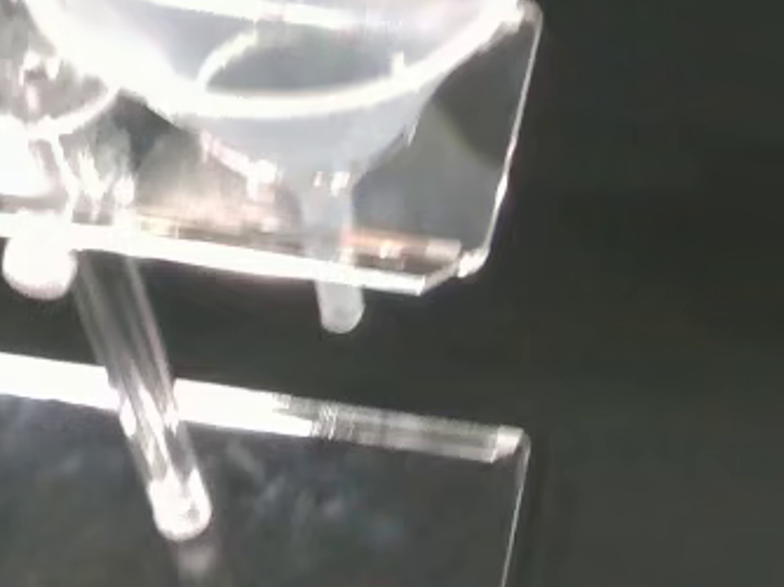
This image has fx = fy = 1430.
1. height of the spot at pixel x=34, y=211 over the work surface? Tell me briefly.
It's 178mm up.
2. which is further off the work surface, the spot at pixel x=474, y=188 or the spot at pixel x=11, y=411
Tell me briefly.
It's the spot at pixel x=474, y=188.
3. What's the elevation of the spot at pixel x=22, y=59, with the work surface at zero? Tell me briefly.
Its height is 186mm.
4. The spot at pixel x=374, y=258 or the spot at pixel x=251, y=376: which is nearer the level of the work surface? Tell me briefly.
It's the spot at pixel x=251, y=376.
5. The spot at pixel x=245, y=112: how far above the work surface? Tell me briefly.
It's 217mm up.
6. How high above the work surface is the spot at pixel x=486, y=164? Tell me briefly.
Its height is 185mm.
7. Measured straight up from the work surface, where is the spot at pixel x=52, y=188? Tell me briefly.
Its height is 179mm.
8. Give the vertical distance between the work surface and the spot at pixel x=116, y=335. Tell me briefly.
Its height is 100mm.
